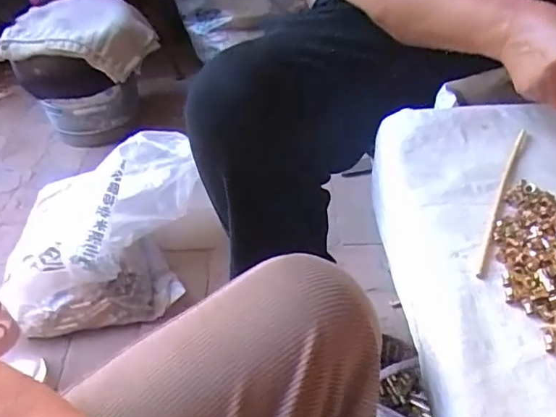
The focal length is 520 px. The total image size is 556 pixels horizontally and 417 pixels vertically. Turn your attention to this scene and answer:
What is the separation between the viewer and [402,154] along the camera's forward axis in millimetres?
536

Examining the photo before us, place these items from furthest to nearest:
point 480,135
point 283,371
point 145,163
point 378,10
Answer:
point 145,163 → point 378,10 → point 480,135 → point 283,371

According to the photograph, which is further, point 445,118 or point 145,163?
point 145,163

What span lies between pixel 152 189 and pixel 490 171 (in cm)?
61.4

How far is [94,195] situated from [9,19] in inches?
27.98

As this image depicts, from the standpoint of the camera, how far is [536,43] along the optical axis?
0.51 metres

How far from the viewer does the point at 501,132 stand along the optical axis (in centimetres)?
56.6

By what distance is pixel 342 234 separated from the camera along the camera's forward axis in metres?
1.07

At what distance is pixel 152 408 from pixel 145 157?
595 millimetres

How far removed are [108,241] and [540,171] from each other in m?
0.67

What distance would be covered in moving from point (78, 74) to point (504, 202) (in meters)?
0.94

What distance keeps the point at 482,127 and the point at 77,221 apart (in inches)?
31.25

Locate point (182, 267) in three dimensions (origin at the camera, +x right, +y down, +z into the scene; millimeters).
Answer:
(-189, 117, 1027)

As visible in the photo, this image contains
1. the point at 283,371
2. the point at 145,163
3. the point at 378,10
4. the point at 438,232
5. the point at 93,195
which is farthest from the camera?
the point at 93,195

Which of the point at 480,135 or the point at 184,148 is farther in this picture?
the point at 184,148

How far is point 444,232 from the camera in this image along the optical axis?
460 millimetres

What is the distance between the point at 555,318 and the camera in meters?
0.39

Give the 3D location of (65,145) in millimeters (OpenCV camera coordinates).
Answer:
(-526, -155, 1279)

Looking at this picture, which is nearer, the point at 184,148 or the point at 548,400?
the point at 548,400

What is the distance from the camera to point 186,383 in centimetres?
34.6

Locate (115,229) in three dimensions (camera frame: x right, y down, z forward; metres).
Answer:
(-0.280, 0.036, 0.889)

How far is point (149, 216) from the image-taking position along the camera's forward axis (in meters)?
0.94

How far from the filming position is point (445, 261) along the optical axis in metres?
0.43
